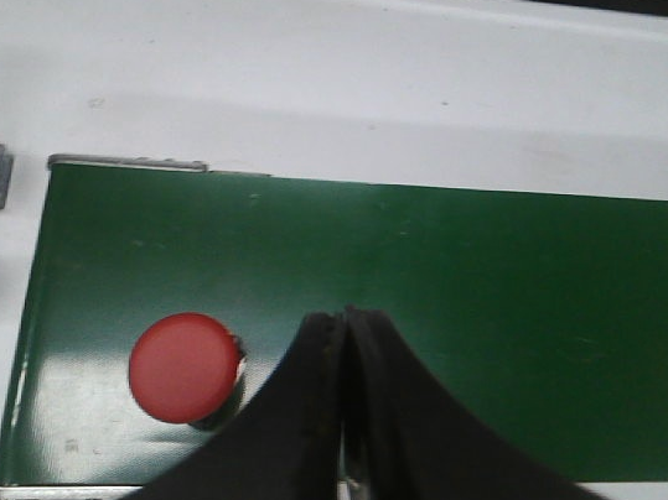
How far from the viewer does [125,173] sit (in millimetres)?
306

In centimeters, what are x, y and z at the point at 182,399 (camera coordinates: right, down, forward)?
(-5.3, 5.3, 22.0)

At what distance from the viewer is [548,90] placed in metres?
0.428

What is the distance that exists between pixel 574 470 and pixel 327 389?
25.3cm

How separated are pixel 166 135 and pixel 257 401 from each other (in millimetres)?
327

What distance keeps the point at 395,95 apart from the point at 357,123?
35 millimetres

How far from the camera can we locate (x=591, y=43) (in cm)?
44.4

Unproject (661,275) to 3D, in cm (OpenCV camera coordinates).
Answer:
(17.5, 1.3, 32.8)

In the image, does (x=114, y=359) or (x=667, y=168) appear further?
(x=667, y=168)

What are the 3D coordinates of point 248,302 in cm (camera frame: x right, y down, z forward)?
(-4.2, 2.6, 29.9)

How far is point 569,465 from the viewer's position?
0.977 feet

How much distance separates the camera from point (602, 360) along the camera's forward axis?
1.025ft

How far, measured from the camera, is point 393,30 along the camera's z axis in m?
0.426

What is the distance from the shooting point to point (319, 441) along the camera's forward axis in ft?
0.248

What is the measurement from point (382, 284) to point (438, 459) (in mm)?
240

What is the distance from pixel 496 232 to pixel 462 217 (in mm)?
19

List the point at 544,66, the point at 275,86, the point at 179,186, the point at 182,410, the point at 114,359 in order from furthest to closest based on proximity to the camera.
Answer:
1. the point at 544,66
2. the point at 275,86
3. the point at 179,186
4. the point at 114,359
5. the point at 182,410

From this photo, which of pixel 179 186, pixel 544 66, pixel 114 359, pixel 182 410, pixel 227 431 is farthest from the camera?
pixel 544 66

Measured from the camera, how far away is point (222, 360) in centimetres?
22.6

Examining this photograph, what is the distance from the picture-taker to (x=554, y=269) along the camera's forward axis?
1.054 feet

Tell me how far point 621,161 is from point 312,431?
0.406m

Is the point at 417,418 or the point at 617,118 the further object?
the point at 617,118

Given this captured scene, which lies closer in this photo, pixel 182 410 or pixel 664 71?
pixel 182 410
